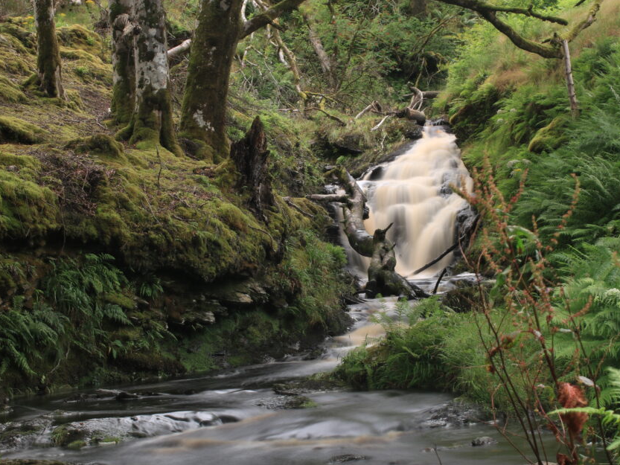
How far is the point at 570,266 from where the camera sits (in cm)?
637

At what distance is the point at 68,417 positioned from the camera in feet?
17.1

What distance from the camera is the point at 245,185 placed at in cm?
925

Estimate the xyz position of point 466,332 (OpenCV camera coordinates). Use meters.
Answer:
(1.66, 1.06, 6.42)

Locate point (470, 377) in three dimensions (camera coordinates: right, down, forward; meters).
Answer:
(1.54, 1.40, 5.81)

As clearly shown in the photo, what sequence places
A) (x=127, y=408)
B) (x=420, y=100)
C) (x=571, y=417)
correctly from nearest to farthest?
(x=571, y=417) → (x=127, y=408) → (x=420, y=100)

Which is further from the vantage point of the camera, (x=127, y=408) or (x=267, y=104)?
(x=267, y=104)

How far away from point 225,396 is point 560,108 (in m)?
9.17

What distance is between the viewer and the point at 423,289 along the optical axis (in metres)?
11.6

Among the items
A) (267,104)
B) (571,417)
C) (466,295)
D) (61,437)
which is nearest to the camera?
(571,417)

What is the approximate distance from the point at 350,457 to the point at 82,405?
275 cm

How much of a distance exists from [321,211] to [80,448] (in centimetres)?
857

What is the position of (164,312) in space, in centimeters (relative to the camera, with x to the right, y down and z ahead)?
(-175, 97, 742)

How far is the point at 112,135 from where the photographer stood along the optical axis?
1056 cm

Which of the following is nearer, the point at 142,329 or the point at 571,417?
the point at 571,417

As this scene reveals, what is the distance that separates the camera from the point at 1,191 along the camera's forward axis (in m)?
6.30

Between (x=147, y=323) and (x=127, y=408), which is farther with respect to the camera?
(x=147, y=323)

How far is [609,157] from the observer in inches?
357

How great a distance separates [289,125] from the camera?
1618 centimetres

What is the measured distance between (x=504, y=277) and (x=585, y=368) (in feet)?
9.53

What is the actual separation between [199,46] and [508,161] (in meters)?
5.89

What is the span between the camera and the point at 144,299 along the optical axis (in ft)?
23.8

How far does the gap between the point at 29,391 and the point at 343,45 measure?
71.7ft
